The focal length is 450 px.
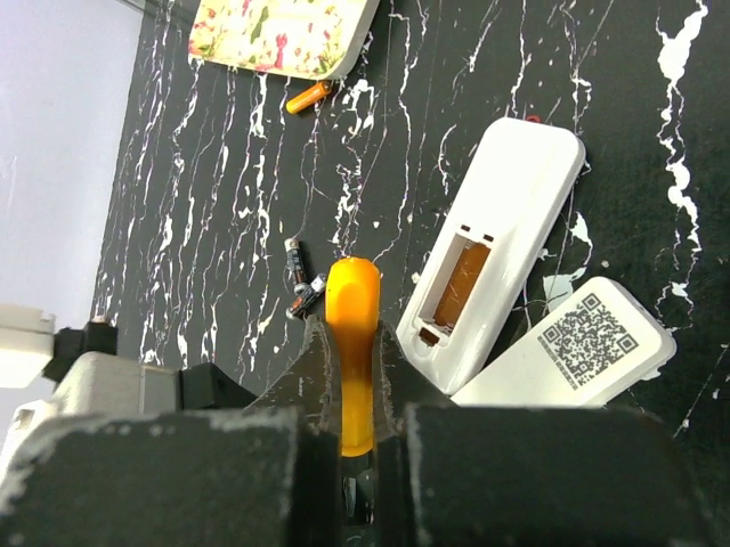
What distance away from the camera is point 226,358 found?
37.9 cm

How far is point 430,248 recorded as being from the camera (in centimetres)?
25.0

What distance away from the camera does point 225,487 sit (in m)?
0.03

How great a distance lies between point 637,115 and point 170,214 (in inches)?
18.27

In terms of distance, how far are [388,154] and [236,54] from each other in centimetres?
25.8

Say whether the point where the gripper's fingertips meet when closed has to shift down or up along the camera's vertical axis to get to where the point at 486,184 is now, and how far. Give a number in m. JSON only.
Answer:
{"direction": "up", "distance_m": 0.064}

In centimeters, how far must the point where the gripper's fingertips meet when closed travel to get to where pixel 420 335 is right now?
7.8

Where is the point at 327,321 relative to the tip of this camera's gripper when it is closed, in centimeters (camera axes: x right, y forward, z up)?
(-1.0, -1.8, 0.7)

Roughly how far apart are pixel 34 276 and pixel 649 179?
2.454 ft

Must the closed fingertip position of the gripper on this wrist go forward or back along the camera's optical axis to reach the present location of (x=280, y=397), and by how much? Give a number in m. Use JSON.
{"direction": "back", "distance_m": 0.063}

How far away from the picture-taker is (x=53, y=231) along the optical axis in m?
0.65

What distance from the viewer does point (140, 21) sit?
27.47 inches

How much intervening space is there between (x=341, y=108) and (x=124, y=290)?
0.41 m

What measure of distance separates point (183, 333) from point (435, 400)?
1.348 feet

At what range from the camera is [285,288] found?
1.103 ft

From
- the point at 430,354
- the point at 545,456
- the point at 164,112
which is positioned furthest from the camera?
the point at 164,112

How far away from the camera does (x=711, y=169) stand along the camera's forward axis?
165 mm

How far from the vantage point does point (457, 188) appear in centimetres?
24.3

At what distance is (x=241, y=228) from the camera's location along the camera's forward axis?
0.39 m

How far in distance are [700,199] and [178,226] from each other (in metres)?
0.46

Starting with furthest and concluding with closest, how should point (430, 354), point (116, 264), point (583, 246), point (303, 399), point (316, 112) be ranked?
1. point (116, 264)
2. point (316, 112)
3. point (430, 354)
4. point (583, 246)
5. point (303, 399)

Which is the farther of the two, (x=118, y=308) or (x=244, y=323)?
(x=118, y=308)

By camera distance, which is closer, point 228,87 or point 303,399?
point 303,399

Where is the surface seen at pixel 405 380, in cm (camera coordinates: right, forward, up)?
(0.8, 9.5, -2.2)

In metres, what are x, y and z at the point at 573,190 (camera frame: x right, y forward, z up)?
(0.092, 0.200, 0.039)

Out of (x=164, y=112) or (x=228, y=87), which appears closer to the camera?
(x=228, y=87)

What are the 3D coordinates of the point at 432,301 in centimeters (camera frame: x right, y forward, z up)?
(3.2, 22.6, -1.2)
